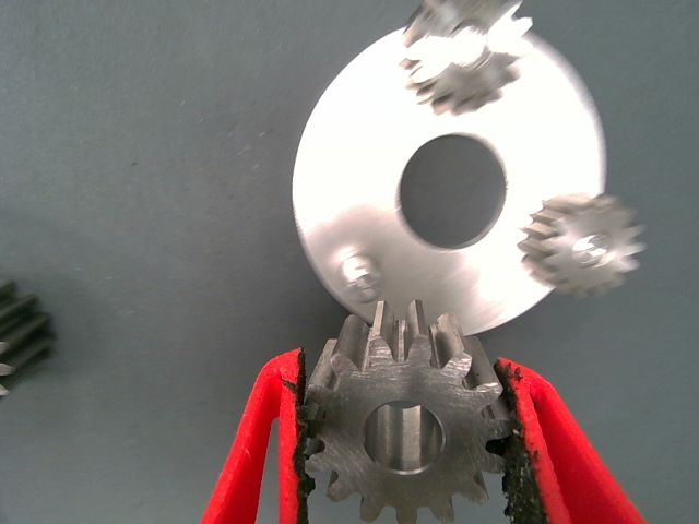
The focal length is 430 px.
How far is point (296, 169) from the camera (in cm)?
18.1
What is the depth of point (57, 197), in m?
0.179
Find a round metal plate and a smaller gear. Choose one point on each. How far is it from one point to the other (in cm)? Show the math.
Round metal plate: pixel (367, 124), depth ≈ 17.9 cm
Smaller gear: pixel (464, 44), depth ≈ 14.8 cm
Gap in the image plane ≈ 3.8 cm
Depth gap = 17.9 - 14.8 = 3.1 cm
Distance = √(gap in the image plane² + depth gap²) = √(3.8² + 3.1²) = 4.9 cm
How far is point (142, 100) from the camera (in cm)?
17.3
